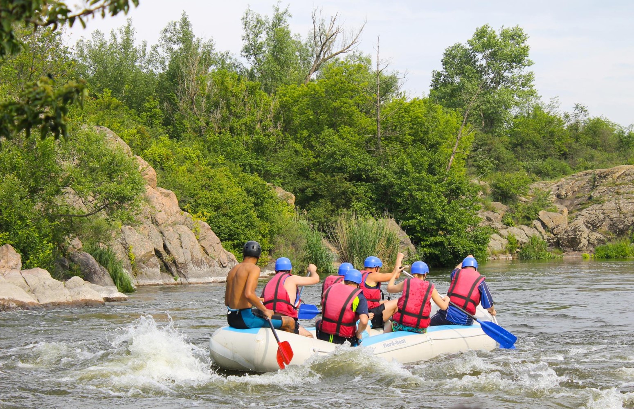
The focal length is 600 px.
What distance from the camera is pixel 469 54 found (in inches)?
2154

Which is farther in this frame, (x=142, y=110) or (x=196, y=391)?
(x=142, y=110)

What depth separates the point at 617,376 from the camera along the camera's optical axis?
7492 mm

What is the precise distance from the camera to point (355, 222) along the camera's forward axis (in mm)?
27141

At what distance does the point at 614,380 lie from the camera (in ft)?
24.0

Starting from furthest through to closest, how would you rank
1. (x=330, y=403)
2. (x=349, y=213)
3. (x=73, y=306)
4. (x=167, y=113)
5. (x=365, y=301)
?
1. (x=167, y=113)
2. (x=349, y=213)
3. (x=73, y=306)
4. (x=365, y=301)
5. (x=330, y=403)

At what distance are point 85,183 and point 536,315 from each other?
37.5 ft

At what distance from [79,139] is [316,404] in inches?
472

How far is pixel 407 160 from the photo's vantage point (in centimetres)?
3269

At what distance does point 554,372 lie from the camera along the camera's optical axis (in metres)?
7.61

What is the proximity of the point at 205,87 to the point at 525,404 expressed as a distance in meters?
33.8

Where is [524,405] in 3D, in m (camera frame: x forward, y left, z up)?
(6.29, -2.18, -2.11)

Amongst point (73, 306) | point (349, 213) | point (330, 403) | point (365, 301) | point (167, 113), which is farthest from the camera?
point (167, 113)

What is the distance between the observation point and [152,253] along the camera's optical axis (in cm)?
2036

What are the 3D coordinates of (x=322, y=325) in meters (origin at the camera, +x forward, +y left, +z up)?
(8.23, -0.08, -1.66)

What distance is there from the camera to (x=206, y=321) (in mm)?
12258

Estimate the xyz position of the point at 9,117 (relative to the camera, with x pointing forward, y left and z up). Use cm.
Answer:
(305, 156, 44)

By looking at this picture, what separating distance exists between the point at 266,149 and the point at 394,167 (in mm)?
8244

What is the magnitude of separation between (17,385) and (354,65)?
3351cm

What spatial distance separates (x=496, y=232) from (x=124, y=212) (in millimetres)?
24744

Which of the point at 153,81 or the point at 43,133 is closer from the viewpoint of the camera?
the point at 43,133

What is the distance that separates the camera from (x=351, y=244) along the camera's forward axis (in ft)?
87.2
